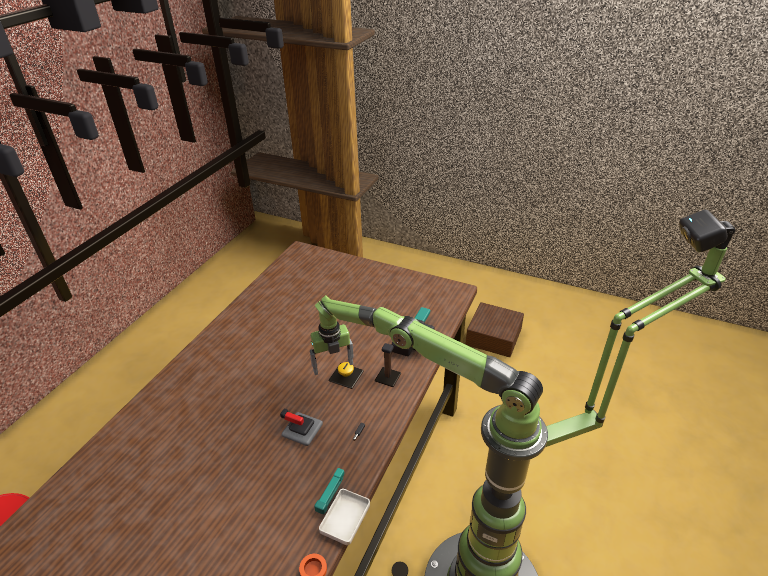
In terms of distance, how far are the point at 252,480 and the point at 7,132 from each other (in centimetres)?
182.6

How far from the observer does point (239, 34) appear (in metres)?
2.79

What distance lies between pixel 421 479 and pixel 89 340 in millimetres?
1886

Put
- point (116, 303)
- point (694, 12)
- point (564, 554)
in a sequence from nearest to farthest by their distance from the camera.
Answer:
point (564, 554)
point (694, 12)
point (116, 303)

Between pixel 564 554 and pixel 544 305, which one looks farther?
pixel 544 305

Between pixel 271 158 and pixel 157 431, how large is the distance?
2.18 meters

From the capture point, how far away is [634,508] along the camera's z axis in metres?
2.27

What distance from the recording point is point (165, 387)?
184.6 cm

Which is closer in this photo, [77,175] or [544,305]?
[77,175]

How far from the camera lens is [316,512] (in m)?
1.49

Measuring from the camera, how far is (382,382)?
1837 mm

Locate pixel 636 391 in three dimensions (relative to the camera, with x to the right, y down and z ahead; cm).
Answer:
(124.4, 51.0, 275.7)

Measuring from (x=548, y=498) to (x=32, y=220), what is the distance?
226.3 cm

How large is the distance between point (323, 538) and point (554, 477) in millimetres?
1314

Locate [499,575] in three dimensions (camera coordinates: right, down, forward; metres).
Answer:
(0.361, 0.900, 1.752)

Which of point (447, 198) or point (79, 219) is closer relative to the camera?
point (79, 219)

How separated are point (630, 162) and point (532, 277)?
924 mm

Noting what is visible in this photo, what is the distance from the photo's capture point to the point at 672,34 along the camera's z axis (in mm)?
2464

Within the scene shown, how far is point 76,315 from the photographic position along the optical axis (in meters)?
2.84

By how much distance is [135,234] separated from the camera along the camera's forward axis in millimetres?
3070

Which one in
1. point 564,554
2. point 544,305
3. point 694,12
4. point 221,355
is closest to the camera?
point 221,355

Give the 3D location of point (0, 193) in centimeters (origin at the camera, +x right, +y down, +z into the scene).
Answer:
(-160.3, -39.5, 234.0)

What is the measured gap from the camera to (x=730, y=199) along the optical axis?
9.040ft
